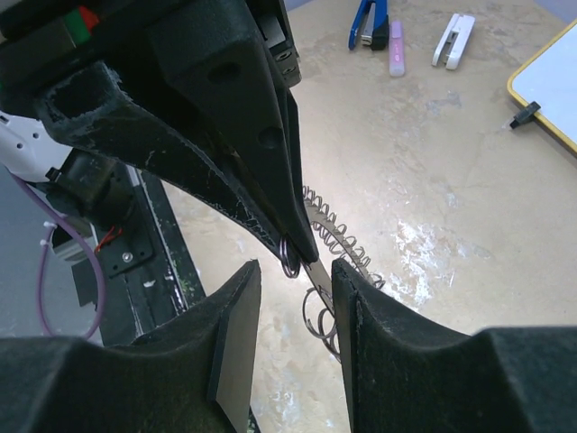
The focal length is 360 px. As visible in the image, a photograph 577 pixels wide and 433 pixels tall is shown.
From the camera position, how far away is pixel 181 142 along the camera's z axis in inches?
3.99

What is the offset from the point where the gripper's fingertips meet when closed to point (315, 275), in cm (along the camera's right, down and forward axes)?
(1.2, 1.1, 2.5)

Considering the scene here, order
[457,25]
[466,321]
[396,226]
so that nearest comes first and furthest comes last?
[466,321] → [396,226] → [457,25]

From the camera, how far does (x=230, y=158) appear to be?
0.394ft

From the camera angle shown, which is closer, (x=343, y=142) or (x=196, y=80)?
(x=196, y=80)

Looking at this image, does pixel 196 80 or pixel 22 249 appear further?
pixel 22 249

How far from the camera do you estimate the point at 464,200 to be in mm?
469

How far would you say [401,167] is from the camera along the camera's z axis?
504mm

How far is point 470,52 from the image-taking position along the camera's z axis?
0.578 m

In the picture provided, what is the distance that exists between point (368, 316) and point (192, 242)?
44.9 cm

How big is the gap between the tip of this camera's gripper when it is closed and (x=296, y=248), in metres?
0.009

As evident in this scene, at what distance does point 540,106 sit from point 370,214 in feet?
0.899

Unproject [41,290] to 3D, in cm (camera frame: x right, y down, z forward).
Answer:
(-35.5, 9.8, 49.1)

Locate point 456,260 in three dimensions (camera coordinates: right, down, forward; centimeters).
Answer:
(20.1, 4.8, 43.7)

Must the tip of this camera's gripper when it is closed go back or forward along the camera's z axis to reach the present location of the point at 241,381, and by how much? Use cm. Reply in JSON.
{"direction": "back", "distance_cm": 4.6}

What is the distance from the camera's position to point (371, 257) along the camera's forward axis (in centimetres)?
45.3

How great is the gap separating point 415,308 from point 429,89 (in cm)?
34.8

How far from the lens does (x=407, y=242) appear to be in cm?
45.6

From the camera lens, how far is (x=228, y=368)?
0.084 metres

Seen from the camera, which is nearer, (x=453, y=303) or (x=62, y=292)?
(x=453, y=303)

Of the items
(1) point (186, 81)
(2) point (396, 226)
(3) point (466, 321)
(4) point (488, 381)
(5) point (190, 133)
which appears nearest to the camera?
(4) point (488, 381)

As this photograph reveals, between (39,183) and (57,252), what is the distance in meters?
0.161

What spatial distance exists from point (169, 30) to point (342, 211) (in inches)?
16.68

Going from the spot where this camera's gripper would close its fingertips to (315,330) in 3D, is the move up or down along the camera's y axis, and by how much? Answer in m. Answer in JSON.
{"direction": "down", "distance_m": 0.115}

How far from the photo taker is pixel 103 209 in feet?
1.548

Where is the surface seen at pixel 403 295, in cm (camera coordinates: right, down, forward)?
(13.2, 9.0, 42.8)

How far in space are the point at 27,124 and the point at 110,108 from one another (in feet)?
1.201
